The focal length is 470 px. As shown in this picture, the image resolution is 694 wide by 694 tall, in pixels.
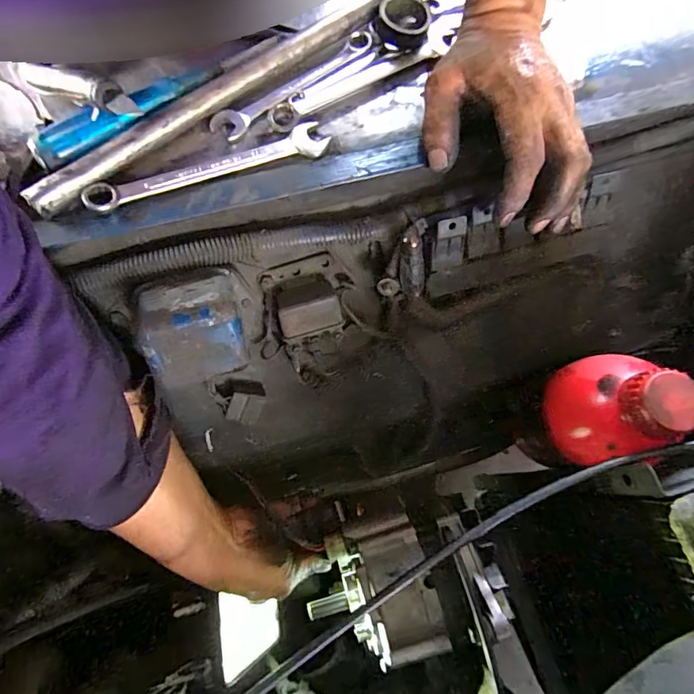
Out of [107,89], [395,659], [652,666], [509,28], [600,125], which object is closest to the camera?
[652,666]

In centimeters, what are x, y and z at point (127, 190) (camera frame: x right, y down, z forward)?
(-14.6, -10.4, 30.3)

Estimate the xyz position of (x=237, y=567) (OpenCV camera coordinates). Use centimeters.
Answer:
(-9.1, 18.1, 39.8)

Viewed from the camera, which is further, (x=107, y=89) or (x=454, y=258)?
(x=454, y=258)

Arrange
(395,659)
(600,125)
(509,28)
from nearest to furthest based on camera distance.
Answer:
(509,28)
(600,125)
(395,659)

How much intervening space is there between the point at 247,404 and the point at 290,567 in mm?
152

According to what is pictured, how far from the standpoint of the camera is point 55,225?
292 mm

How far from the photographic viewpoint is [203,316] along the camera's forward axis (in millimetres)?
283

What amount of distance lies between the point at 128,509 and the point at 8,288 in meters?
0.168

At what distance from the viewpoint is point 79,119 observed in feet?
0.965

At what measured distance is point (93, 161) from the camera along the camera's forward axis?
0.297m

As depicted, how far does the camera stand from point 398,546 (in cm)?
44.2

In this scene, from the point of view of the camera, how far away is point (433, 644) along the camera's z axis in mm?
423

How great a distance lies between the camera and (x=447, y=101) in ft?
1.020

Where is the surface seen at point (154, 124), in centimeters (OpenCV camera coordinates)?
(-13.1, -15.1, 30.7)

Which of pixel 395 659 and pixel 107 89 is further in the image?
pixel 395 659

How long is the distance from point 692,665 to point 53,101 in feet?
1.654

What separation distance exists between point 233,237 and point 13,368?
0.153 meters

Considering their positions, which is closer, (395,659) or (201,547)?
(201,547)

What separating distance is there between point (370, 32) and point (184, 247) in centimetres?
22.6

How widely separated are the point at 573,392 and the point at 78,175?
1.311 feet

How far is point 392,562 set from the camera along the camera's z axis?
43.4cm

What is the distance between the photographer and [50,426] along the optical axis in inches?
10.21
